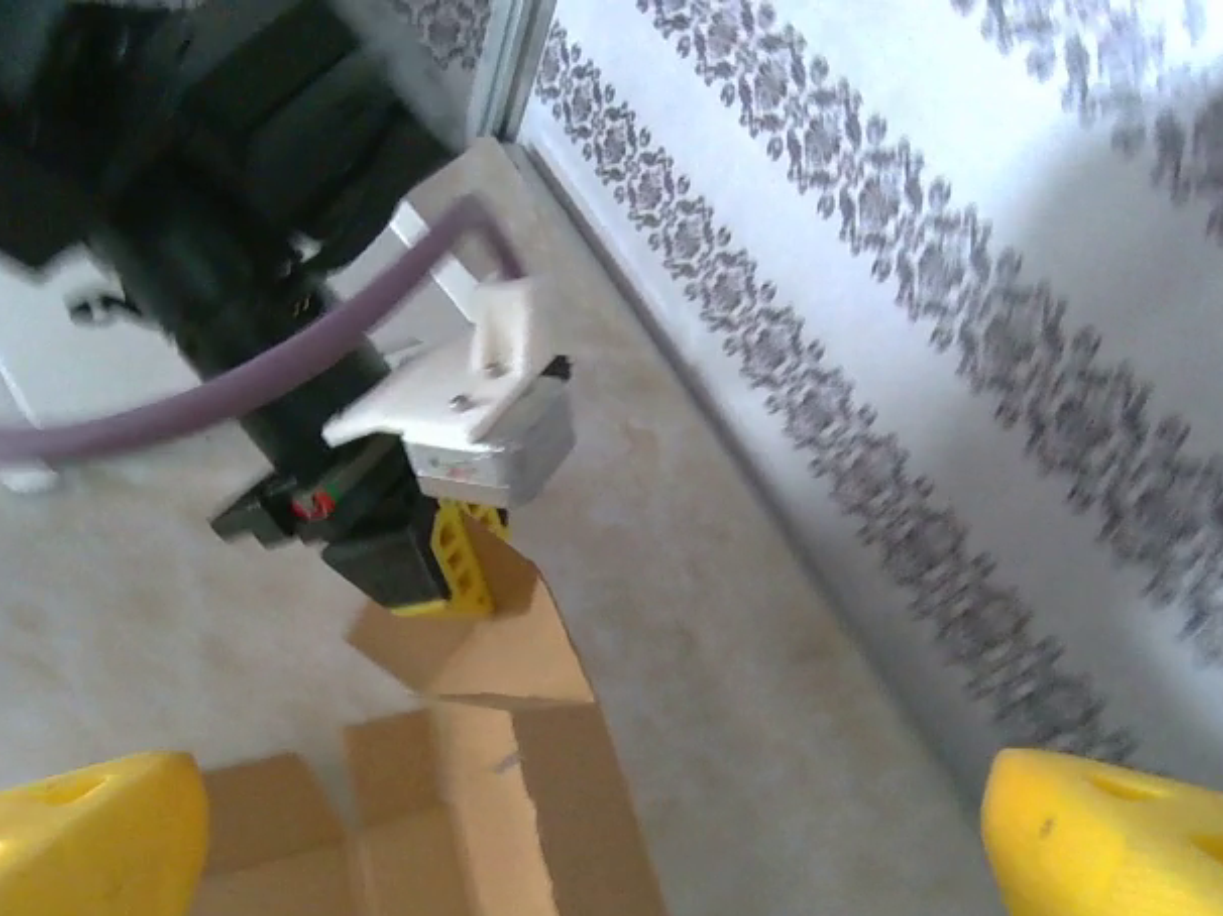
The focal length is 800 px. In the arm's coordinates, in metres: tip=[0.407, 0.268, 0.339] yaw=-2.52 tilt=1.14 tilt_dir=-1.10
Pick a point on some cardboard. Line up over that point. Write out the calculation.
Cardboard: at (497, 852)
Going straight down, the gripper lands: below the picture
Gap right in the picture ≈ 0.047 m
Gap up in the picture ≈ 0.065 m
Picture right, in the arm's axes = (cos(yaw), sin(yaw)) = (cos(-2.52), sin(-2.52)) = (-0.813, -0.582)
Picture up, in the arm's axes = (-sin(yaw), cos(yaw)) = (0.582, -0.813)
Move = gap right * picture right + gap up * picture up = 0.047 * (-0.813, -0.582) + 0.065 * (0.582, -0.813) = (0.000, -0.080) m
Target = tip + move = (0.407, 0.268) + (0.000, -0.080) = (0.407, 0.188) m
Length of the move = sqrt(0.000^2 + (-0.080)^2) = 0.080 m
Lined up before moving (within 0.02 m)? 0.080 >= 0.02, so no
